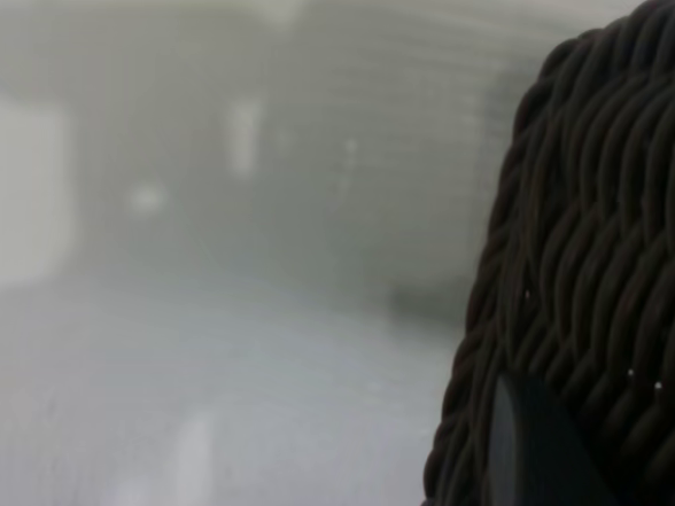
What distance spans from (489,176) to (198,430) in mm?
140

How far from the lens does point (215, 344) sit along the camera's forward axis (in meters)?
0.245

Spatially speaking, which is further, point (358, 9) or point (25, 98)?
point (358, 9)

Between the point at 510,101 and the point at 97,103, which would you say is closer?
the point at 97,103

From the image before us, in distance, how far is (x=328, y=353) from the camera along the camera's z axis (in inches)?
10.16

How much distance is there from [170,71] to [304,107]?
45mm

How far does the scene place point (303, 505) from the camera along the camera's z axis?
26.4 cm

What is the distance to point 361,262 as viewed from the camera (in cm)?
25.5

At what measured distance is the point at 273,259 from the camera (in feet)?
0.808

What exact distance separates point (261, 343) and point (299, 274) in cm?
2.8

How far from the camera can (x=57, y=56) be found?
0.710 feet

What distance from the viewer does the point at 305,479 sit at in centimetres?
26.3

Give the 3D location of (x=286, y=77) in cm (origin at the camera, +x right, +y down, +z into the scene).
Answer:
(-1.7, -5.9, 23.8)

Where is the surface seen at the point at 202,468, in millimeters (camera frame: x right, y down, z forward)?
(-48, 77, 250)

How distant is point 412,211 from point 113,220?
104 mm

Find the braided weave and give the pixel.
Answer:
(603,210)

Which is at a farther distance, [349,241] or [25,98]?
[349,241]

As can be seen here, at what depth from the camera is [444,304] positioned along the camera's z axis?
0.265 m
